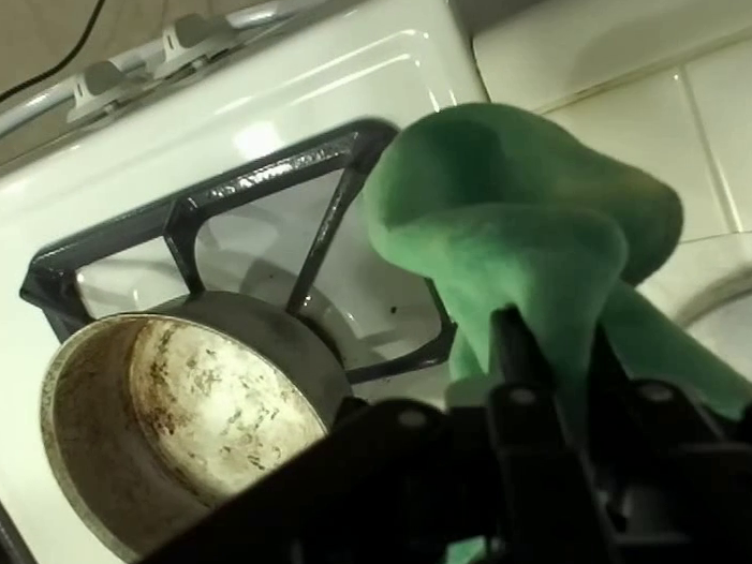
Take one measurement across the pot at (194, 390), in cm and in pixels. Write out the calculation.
Real span ≈ 15.4 cm
Opposite edges: (57, 479), (296, 319)
Span in pixels = √((296 - 57)² + (479 - 319)²) = 288 px
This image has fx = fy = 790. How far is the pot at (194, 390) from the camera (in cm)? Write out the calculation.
Depth = focal length × real span / span in pixels = 790 × 15.4 / 288 = 42.2 cm
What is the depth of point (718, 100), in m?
0.324
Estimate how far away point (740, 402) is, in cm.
15.7
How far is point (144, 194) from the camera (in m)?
0.435
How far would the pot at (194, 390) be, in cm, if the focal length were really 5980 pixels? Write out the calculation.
Depth = focal length × real span / span in pixels = 5980 × 15.4 / 288 = 319.8 cm
